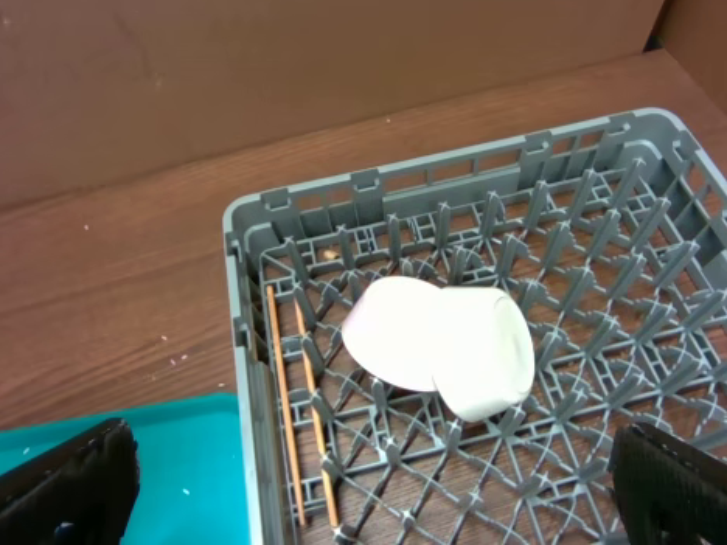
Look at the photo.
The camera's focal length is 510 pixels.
Prompt: In the left-right direction, how far is the teal tray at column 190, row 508 from the fingers, in mm? Reply in plain English.
Response: To line the gripper up with the teal tray, it needs to move 171 mm left.

Prompt: What forward distance along the gripper's pointing direction separates the fingertips from the teal tray, in mm? Reply in plain English.
Response: The fingertips would draw level with the teal tray after a forward move of 253 mm.

